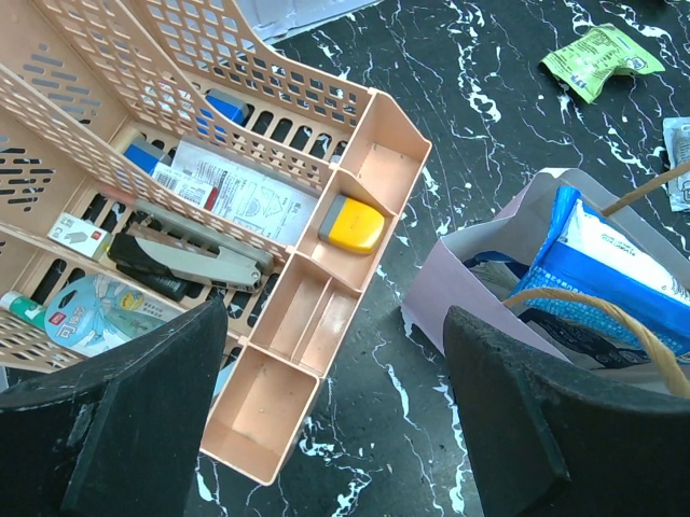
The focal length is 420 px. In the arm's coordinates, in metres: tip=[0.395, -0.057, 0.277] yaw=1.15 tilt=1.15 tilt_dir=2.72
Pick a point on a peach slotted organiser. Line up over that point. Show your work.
Peach slotted organiser: at (99, 74)
Where the gripper would land: (340, 356)
Gap right in the picture ≈ -0.226 m
Gap up in the picture ≈ 0.253 m
Picture right, in the arm's axes = (cos(yaw), sin(yaw)) = (cos(1.15), sin(1.15)) = (0.408, 0.913)
Picture up, in the arm's axes = (-sin(yaw), cos(yaw)) = (-0.913, 0.408)
Move = gap right × picture right + gap up × picture up = -0.226 × (0.408, 0.913) + 0.253 × (-0.913, 0.408) = (-0.323, -0.103) m
Target = tip + move = (0.395, -0.057) + (-0.323, -0.103) = (0.072, -0.160) m
Distance to move = √((-0.323)² + (-0.103)²) = 0.339 m
Lined up to begin with (within 0.02 m)? 0.339 ≥ 0.02, so no
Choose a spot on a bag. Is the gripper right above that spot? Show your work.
Bag: at (464, 282)
Where the gripper would land: (340, 356)
Gap right in the picture ≈ 0.067 m
Gap up in the picture ≈ 0.028 m
Picture right, in the arm's axes = (cos(yaw), sin(yaw)) = (cos(1.15), sin(1.15)) = (0.408, 0.913)
Picture up, in the arm's axes = (-sin(yaw), cos(yaw)) = (-0.913, 0.408)
Move = gap right × picture right + gap up × picture up = 0.067 × (0.408, 0.913) + 0.028 × (-0.913, 0.408) = (0.002, 0.073) m
Target = tip + move = (0.395, -0.057) + (0.002, 0.073) = (0.397, 0.016) m
Distance to move = √(0.002² + 0.073²) = 0.073 m
Lined up (within 0.02 m)? 0.073 ≥ 0.02, so no
